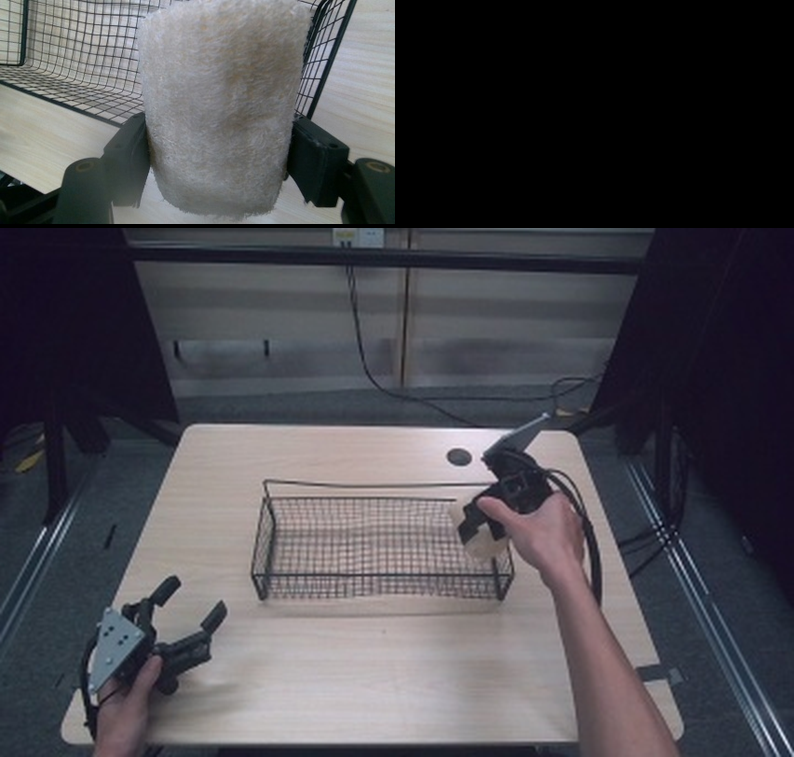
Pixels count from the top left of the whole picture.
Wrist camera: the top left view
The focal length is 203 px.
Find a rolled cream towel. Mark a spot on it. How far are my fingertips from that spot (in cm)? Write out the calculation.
Where the fingertips would meet: pixel (213, 123), depth ≈ 11.2 cm
Rolled cream towel: pixel (219, 107), depth ≈ 6.3 cm
Ahead = object depth − fingertip depth = 6.3 − 11.2 = -4.9 cm
Right of the fingertips ≈ -0.2 cm
Down from the fingertips ≈ -0.8 cm
Total distance = √(ahead² + right² + down²) = √((-4.9)² + (-0.2)² + (-0.8)²) = 5.0 cm
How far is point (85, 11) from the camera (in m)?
0.260
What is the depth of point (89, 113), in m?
0.178
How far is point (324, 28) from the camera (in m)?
0.187
